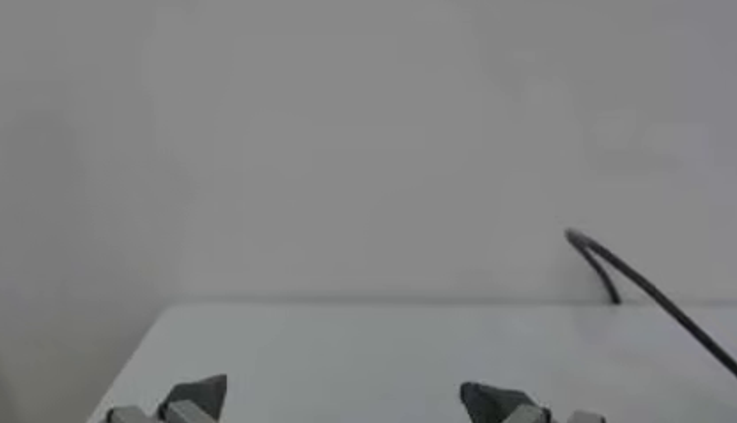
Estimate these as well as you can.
What's the depth of the spot at x=300, y=206 in this frame?
55.1 centimetres or so.
Which is farther from the spot the photo was taken from, the spot at x=280, y=299 or the spot at x=434, y=20?
The spot at x=280, y=299 lies farther out.
Which of the two, the spot at x=397, y=91 or the spot at x=270, y=411, is further from the camera?
Looks like the spot at x=397, y=91.
